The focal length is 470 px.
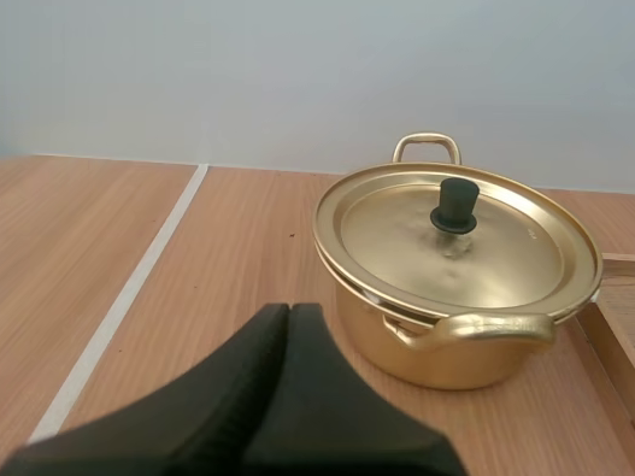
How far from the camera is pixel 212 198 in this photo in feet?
1.46

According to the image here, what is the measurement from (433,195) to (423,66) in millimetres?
163

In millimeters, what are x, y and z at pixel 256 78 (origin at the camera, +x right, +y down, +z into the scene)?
(-58, -151, 442)

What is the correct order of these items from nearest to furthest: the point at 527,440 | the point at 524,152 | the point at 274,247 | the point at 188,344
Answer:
the point at 527,440, the point at 188,344, the point at 274,247, the point at 524,152

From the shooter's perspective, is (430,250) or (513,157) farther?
(513,157)

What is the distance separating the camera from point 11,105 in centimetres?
47.9

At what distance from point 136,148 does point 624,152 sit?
502mm

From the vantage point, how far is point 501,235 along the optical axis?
0.28 m

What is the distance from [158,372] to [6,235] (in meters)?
0.20

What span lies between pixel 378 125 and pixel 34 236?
31.5 centimetres

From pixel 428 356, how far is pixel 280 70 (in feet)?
1.00

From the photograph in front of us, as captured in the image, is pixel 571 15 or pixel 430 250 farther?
pixel 571 15

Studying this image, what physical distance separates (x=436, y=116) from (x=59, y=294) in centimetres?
35.2

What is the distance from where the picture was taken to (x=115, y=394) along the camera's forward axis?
0.27 metres

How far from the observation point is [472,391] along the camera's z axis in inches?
10.74

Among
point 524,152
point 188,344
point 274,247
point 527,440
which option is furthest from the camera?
point 524,152

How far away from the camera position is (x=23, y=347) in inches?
11.45

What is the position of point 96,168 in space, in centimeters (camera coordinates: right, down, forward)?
(-22.4, -7.2, 48.7)

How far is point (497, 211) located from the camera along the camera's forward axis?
30.8cm

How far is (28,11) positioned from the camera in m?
0.42

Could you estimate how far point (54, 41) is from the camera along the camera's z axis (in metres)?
0.44

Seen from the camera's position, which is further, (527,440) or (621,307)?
(621,307)

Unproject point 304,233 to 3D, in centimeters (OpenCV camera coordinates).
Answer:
(-1.1, -0.5, 40.2)
